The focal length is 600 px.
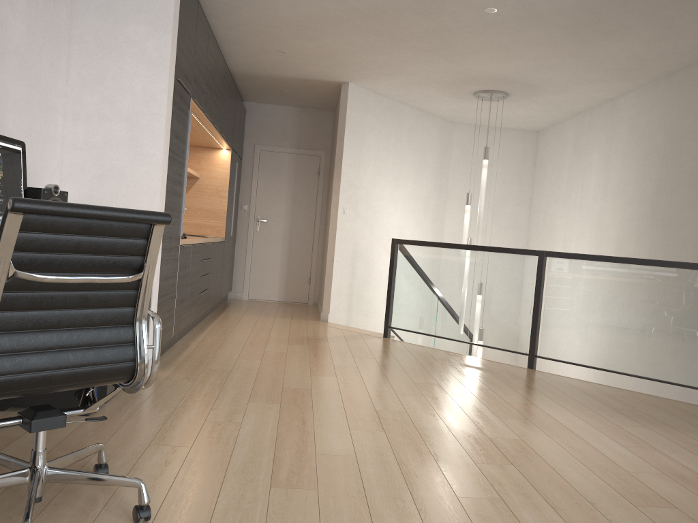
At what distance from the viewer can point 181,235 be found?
4.62 m

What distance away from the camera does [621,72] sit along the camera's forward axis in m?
5.56

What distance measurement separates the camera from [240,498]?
2162 mm

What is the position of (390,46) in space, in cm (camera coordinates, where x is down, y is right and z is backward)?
(-192, 37, -539)

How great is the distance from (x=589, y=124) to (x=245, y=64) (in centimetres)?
395

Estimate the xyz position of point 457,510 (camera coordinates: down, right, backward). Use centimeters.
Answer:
(91, 40, -222)

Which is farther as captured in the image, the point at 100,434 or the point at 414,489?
the point at 100,434

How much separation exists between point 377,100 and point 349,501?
5679 millimetres

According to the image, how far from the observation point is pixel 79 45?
12.0 ft

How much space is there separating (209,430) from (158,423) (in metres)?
0.26

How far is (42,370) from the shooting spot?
5.64 ft

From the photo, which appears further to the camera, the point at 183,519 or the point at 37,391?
the point at 183,519

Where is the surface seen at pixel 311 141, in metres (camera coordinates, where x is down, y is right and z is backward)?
(-1.65, -0.52, -8.31)

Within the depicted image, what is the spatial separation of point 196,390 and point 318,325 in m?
3.02

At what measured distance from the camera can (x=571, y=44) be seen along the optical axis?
16.2 feet

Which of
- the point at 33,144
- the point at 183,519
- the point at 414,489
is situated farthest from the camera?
the point at 33,144

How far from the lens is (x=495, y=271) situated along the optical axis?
5.34 meters

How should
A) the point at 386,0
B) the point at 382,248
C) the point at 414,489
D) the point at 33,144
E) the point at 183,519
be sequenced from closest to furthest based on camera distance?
the point at 183,519
the point at 414,489
the point at 33,144
the point at 386,0
the point at 382,248

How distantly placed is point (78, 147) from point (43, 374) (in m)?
2.33

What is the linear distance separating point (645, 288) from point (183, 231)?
16.0 ft

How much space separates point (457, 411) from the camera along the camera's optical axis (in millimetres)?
3561

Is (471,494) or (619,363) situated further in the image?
(619,363)

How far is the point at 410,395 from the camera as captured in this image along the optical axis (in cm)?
383
